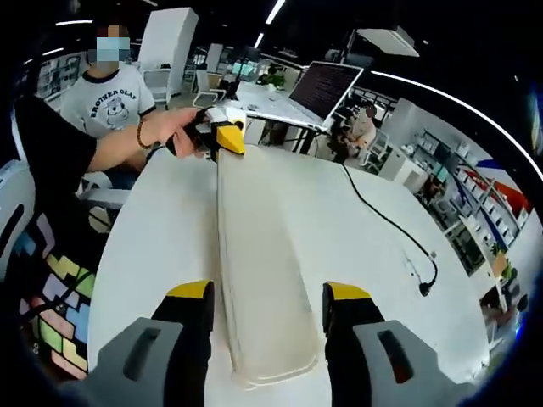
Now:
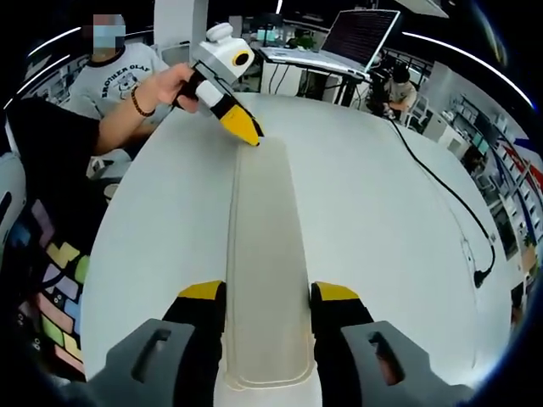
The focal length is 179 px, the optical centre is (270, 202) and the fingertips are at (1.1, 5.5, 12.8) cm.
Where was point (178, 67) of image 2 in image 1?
[182, 113]
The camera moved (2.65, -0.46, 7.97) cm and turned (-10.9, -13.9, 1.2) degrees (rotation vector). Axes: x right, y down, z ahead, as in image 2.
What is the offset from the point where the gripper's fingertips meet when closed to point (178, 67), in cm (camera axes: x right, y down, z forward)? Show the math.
Same point in image 1: (182, 113)
Lens distortion: too large to triangulate
Depth by eye ≈ 15.6 cm
Right of the camera ≈ -11.7 cm
Down from the camera ≈ -17.3 cm
Offset = (right, down, depth) - fingertips = (-11.7, -17.3, 15.6) - (1.1, 5.5, 12.8) = (-12.8, -22.8, 2.8) cm
Between the fingers? no
